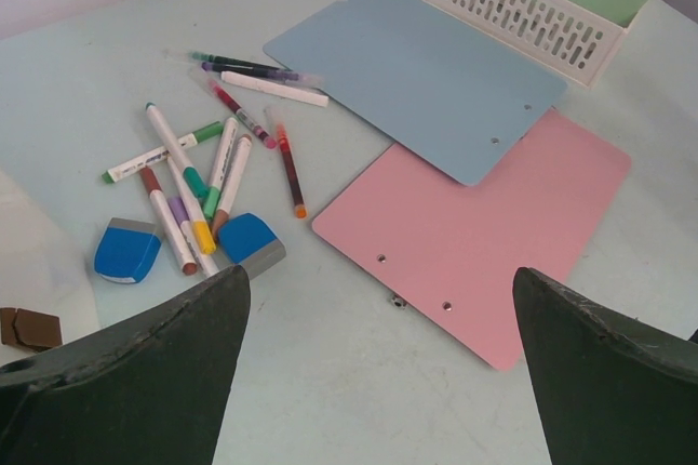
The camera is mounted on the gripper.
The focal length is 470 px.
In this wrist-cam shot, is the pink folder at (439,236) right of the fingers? yep
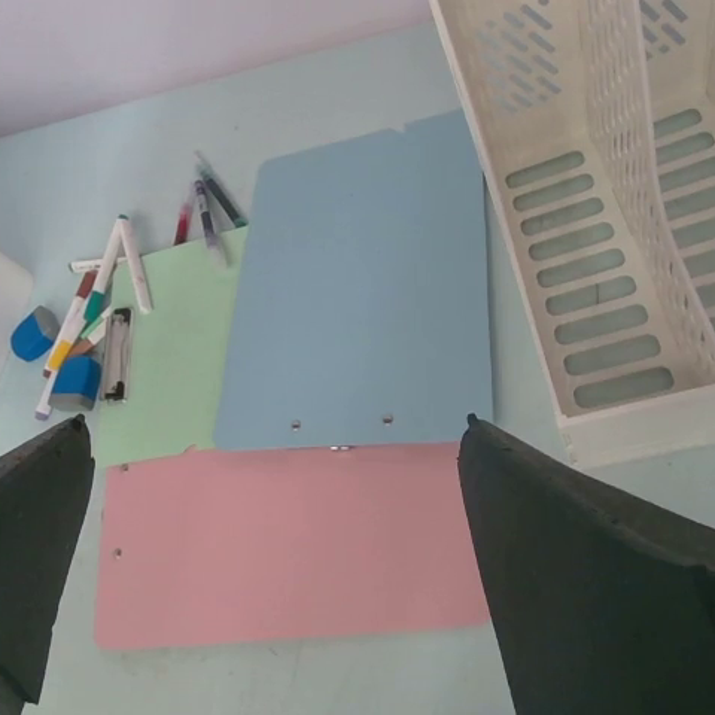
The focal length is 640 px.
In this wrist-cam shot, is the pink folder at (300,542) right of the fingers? yep
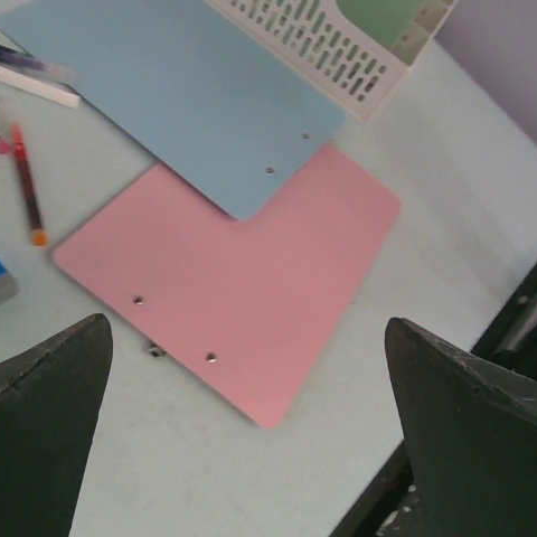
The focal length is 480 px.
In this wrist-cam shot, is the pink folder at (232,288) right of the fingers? nope
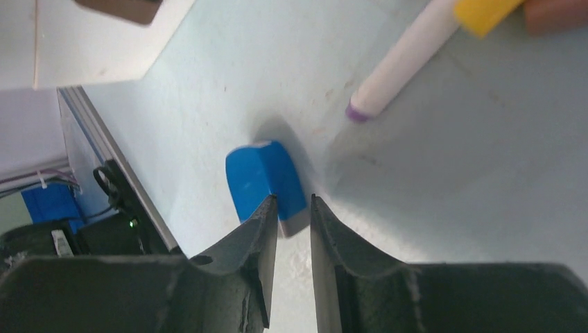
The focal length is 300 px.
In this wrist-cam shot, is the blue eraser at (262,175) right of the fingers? nope
